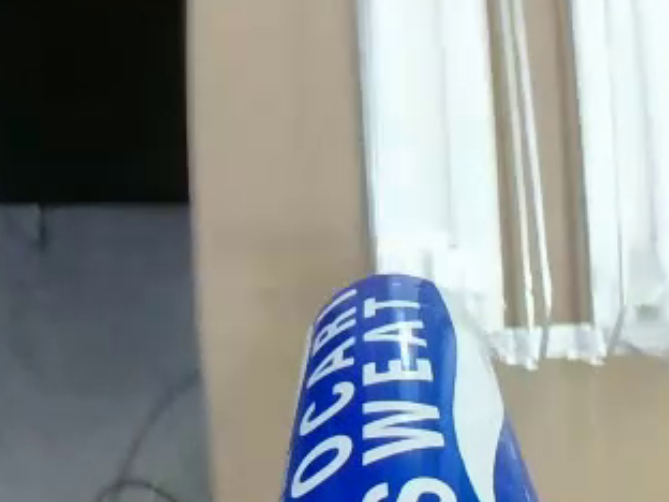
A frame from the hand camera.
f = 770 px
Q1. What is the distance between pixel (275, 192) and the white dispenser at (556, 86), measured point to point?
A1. 0.168 m

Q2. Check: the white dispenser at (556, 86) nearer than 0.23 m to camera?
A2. no

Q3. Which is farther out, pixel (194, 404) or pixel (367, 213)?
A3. pixel (194, 404)

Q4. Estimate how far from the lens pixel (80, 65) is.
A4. 0.934 m

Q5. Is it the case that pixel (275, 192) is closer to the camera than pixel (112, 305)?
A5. yes

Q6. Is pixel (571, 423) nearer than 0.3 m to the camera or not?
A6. no

